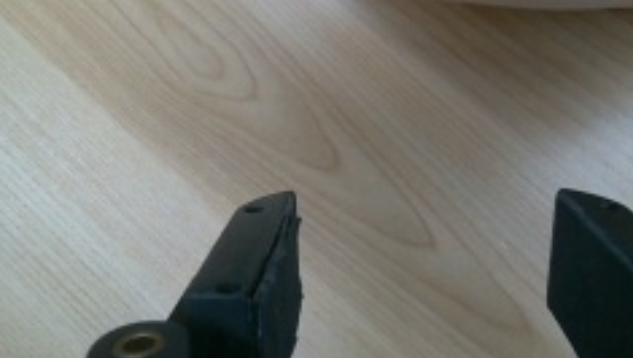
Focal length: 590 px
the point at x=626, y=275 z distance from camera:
0.074 m
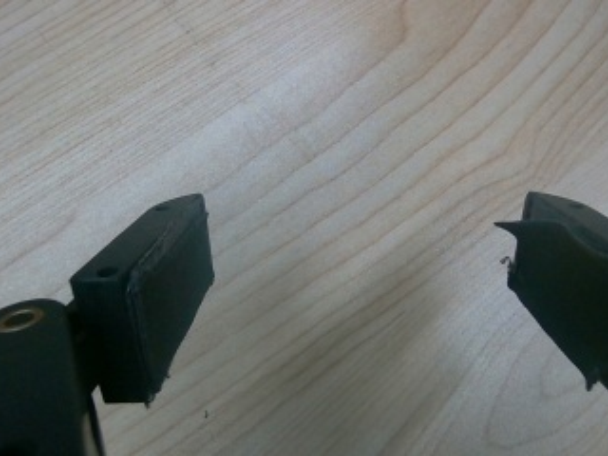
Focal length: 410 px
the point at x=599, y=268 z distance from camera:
0.071 m
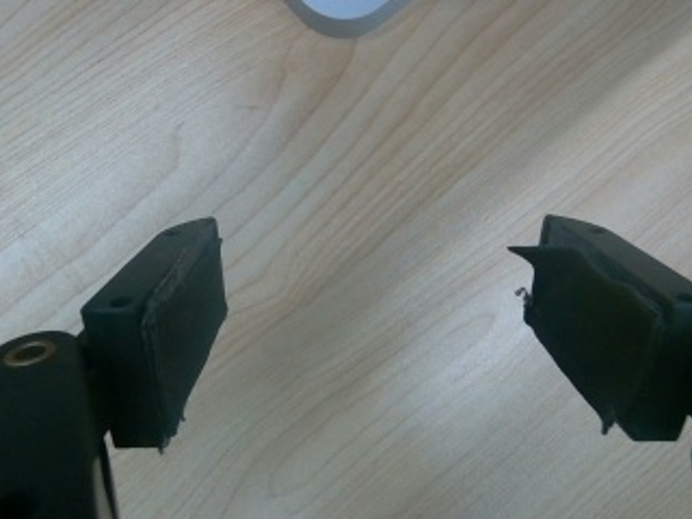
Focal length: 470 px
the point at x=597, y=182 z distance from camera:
0.190 m
